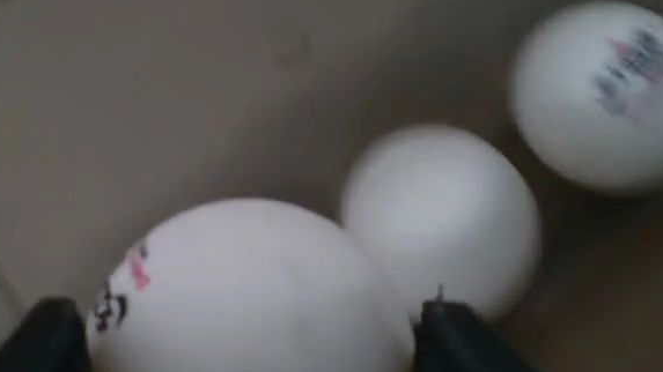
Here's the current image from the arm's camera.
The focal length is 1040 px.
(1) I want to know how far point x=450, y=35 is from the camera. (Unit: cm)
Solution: About 25.9 centimetres.
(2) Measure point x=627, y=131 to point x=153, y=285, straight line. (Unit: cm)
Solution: About 13.9 centimetres.
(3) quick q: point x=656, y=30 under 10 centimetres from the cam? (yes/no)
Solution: No.
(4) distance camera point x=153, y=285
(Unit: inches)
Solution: About 4.5 inches.
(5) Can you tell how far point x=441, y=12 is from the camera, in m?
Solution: About 0.260 metres.
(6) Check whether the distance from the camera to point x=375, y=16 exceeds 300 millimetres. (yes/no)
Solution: No.
